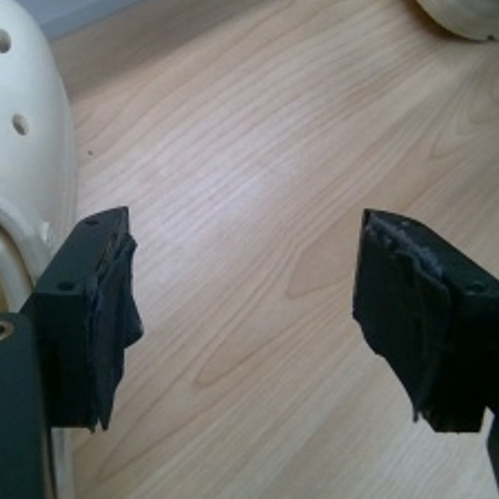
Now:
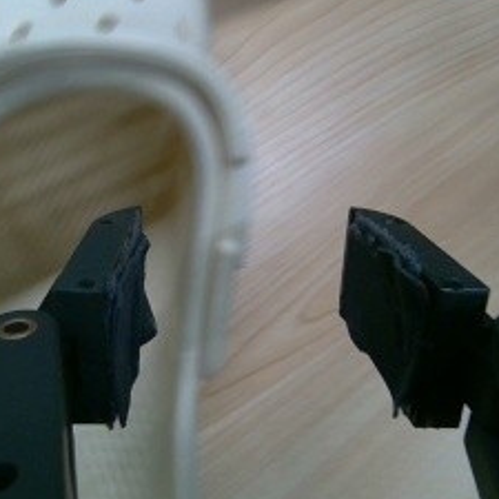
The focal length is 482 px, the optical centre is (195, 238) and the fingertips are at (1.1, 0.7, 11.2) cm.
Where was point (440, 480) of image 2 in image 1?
out of view
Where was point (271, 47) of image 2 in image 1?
[152, 107]
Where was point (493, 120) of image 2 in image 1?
[383, 152]
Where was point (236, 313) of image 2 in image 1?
[128, 388]
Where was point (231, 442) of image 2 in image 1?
out of view
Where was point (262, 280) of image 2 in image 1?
[154, 349]
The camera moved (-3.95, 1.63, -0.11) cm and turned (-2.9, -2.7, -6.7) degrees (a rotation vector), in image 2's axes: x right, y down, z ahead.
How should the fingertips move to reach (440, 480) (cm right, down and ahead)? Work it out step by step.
In image 1: out of view, so can't triangulate
Depth by eye ≈ 18.3 cm
Right of the camera = (x − centre x) × depth / focal length = (440 − 195) × 18.3 / 482 = 9.3 cm
Down from the camera = (y − centre y) × depth / focal length = (480 − 238) × 18.3 / 482 = 9.2 cm
From the fingertips = (right, down, depth) − fingertips = (9.3, 9.2, 18.3) − (1.1, 0.7, 11.2) = (8.2, 8.5, 7.1) cm
Would closing now pinch that exact spot? no
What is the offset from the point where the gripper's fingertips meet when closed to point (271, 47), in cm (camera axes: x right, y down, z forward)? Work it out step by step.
In image 1: (152, 107)
Lens distortion: small
With the camera's turn undone = (152, 107) rotated by (2.9, 2.7, 6.7) degrees = (191, 78)
Shift in x = 191 − 271 = -80 px
Pixels from centre = 191 − 195 = -4 px
Depth = (focal length × move right − pixels from centre × move ahead) / shift = (482 × (-3.95) − (-4) × (-0.11)) / (-80) = (-1903.9 − 0.44) / (-80) = -1904.34 / (-80) = 23.8 cm
Right of the camera = (x − centre x) × depth / focal length = (271 − 195) × 23.8 / 482 = 3.8 cm
Down from the camera = (y − centre y) × depth / focal length = (47 − 238) × 23.8 / 482 = -9.4 cm
From the fingertips = (right, down, depth) − fingertips = (3.8, -9.4, 23.8) − (1.1, 0.7, 11.2) = (2.7, -10.1, 12.6) cm
Would closing now pinch that exact spot? no
